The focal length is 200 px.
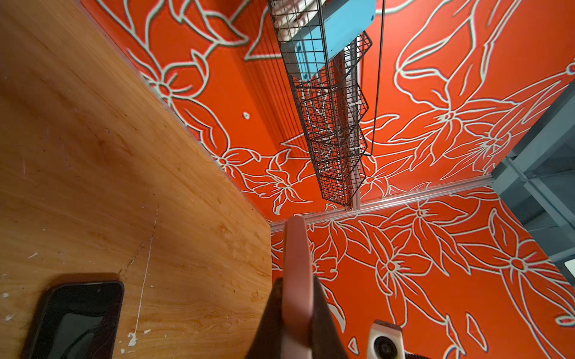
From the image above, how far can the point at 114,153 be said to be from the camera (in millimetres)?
288

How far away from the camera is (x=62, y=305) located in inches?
7.81

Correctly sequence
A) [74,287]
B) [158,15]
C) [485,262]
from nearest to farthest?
[74,287], [158,15], [485,262]

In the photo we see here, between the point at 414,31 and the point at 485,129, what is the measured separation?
0.44 m

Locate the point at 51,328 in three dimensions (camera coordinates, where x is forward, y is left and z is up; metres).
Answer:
(0.189, 0.224, -0.136)

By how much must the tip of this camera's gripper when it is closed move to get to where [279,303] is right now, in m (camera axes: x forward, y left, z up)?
(-0.021, 0.004, 0.006)

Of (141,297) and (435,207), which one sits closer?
(141,297)

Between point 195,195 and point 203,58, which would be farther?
point 195,195

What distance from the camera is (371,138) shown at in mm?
585

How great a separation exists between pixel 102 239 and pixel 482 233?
1.05 meters

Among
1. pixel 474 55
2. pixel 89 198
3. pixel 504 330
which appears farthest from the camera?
pixel 504 330

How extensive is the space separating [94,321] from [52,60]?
286 mm

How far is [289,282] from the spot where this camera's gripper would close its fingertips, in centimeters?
2.7

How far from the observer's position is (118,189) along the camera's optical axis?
0.28m

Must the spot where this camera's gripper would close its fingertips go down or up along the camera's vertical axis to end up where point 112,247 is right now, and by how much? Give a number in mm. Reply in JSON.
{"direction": "down", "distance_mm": 39}

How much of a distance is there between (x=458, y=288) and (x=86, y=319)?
925 mm

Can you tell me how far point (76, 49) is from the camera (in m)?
0.27

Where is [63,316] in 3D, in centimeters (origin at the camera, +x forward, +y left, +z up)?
(19.7, 22.3, -13.1)

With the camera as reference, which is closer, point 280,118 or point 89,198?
point 89,198

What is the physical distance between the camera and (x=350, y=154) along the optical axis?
1.927ft

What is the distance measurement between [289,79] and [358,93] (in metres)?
0.21

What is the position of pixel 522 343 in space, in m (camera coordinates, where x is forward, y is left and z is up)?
(0.568, -0.653, -0.451)

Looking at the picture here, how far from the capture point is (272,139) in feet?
1.86

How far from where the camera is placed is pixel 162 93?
0.43 metres

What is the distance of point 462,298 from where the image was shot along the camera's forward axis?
2.143 ft

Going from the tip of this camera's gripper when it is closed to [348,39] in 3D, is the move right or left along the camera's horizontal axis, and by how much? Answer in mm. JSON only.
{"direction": "right", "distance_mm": 85}

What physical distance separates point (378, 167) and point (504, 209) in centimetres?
51.7
